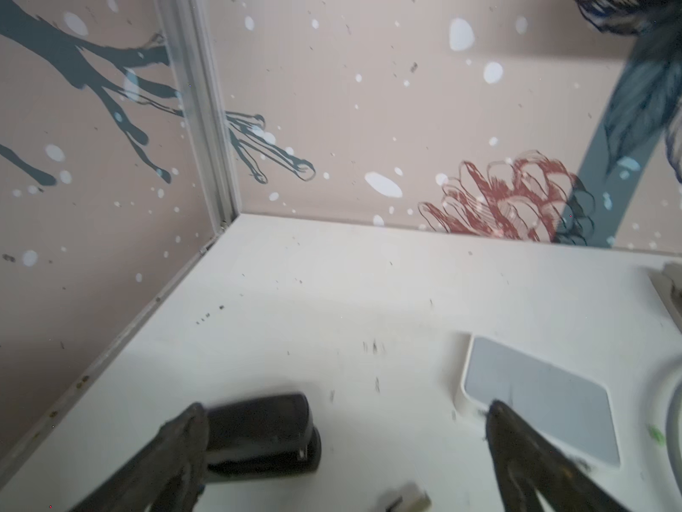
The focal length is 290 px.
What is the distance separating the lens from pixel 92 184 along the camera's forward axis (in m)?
0.297

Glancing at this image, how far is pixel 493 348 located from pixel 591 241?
13.73 inches

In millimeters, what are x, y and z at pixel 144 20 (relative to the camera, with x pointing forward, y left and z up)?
(333, 229, 257)

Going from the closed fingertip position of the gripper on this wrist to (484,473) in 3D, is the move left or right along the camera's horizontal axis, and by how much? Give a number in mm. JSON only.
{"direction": "right", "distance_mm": 98}

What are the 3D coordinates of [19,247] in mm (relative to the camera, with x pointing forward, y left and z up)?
(244, 269, 7)

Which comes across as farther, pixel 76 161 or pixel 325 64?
pixel 325 64

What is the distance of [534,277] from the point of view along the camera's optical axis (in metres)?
0.360

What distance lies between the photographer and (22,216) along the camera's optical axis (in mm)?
243

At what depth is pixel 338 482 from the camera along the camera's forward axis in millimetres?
195

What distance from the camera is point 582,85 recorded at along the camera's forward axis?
0.361 metres

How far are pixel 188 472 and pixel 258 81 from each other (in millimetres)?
444

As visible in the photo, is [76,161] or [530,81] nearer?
[76,161]

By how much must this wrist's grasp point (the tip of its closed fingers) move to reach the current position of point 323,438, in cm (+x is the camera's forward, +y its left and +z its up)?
(12.2, 1.3, -7.8)

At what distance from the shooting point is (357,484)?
19.4 centimetres

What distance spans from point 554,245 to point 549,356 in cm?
21.6

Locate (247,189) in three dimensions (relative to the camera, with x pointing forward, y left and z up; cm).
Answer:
(50.1, 16.3, 10.8)

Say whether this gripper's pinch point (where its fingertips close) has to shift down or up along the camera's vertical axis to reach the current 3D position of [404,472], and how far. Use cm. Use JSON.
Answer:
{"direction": "down", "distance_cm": 9.0}

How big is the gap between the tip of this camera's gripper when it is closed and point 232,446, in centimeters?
11.9

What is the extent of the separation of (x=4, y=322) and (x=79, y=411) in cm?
9.4

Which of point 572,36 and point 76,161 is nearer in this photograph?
point 76,161

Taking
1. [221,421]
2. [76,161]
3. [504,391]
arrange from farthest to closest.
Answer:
[76,161] > [504,391] > [221,421]

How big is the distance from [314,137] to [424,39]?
0.189 metres

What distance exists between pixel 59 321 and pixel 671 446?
52.4cm

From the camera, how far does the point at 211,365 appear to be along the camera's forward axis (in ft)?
0.859

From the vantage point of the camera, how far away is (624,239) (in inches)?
17.42

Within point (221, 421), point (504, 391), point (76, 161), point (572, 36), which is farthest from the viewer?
point (572, 36)

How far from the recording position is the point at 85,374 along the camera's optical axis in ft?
1.003
